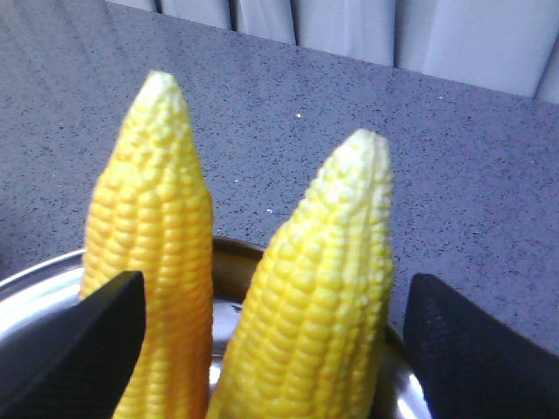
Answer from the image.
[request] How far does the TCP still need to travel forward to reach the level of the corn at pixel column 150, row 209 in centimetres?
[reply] 1.9
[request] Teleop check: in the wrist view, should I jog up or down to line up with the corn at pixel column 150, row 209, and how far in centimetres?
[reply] up by 2.2
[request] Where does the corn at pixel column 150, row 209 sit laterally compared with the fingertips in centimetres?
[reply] left by 3.7
